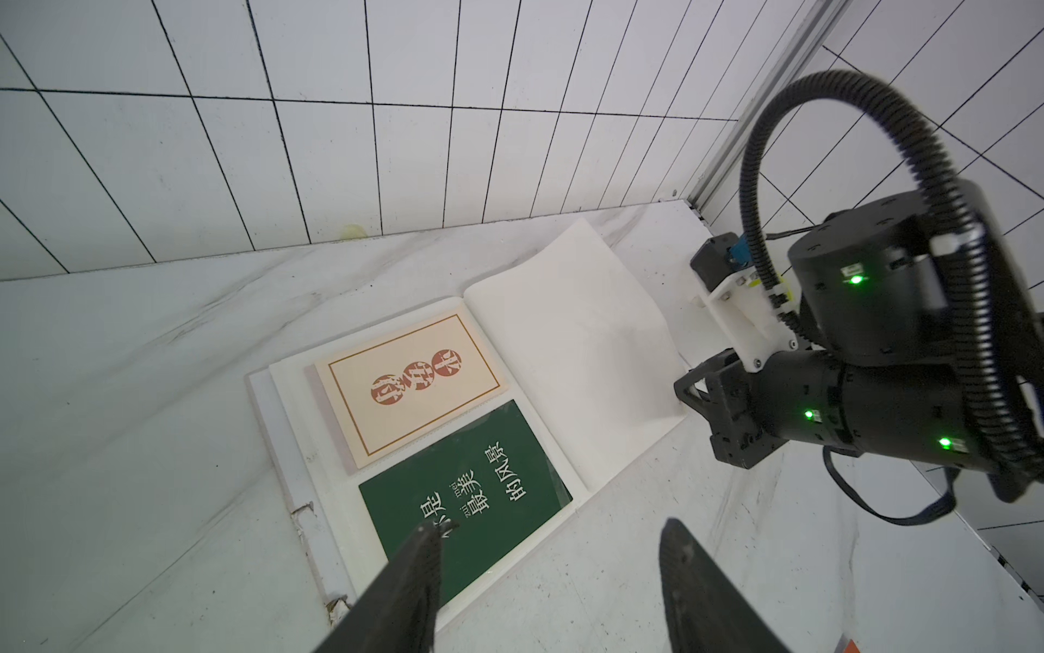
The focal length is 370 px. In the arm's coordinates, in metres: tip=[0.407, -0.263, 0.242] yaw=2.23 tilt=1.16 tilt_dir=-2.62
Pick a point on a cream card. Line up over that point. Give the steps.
Cream card: at (406, 384)
Going straight down, the gripper lands at: (446, 600)
Error right in the picture: about -0.058 m
Error up in the picture: about 0.149 m
Picture right, in the arm's axes = (cos(yaw), sin(yaw)) = (cos(2.23), sin(2.23)) = (-0.612, 0.790)
Picture up, in the arm's axes = (-sin(yaw), cos(yaw)) = (-0.790, -0.612)
Move = error right * picture right + error up * picture up = -0.058 * (-0.612, 0.790) + 0.149 * (-0.790, -0.612) = (-0.082, -0.137) m
Target = tip + move = (0.407, -0.263) + (-0.082, -0.137) = (0.325, -0.400) m
Length of the move = sqrt((-0.082)^2 + (-0.137)^2) = 0.160 m
Lined up to begin with (within 0.02 m)? 0.160 >= 0.02, so no
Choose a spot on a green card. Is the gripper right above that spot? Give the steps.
Green card: at (469, 497)
Going straight down, the gripper lands at: (446, 600)
Error right in the picture: about 0.009 m
Error up in the picture: about 0.064 m
Picture right, in the arm's axes = (cos(yaw), sin(yaw)) = (cos(2.23), sin(2.23)) = (-0.612, 0.790)
Picture up, in the arm's axes = (-sin(yaw), cos(yaw)) = (-0.790, -0.612)
Move = error right * picture right + error up * picture up = 0.009 * (-0.612, 0.790) + 0.064 * (-0.790, -0.612) = (-0.056, -0.032) m
Target = tip + move = (0.407, -0.263) + (-0.056, -0.032) = (0.351, -0.295) m
Length of the move = sqrt((-0.056)^2 + (-0.032)^2) = 0.064 m
Lined up (within 0.02 m)? 0.064 >= 0.02, so no
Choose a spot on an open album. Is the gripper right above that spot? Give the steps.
Open album: at (577, 350)
Going straight down, the gripper lands at: (446, 600)
Error right in the picture: about 0.111 m
Error up in the picture: about 0.215 m
Picture right, in the arm's axes = (cos(yaw), sin(yaw)) = (cos(2.23), sin(2.23)) = (-0.612, 0.790)
Picture up, in the arm's axes = (-sin(yaw), cos(yaw)) = (-0.790, -0.612)
Move = error right * picture right + error up * picture up = 0.111 * (-0.612, 0.790) + 0.215 * (-0.790, -0.612) = (-0.238, -0.044) m
Target = tip + move = (0.407, -0.263) + (-0.238, -0.044) = (0.169, -0.307) m
Length of the move = sqrt((-0.238)^2 + (-0.044)^2) = 0.242 m
Lined up (within 0.02 m)? 0.242 >= 0.02, so no
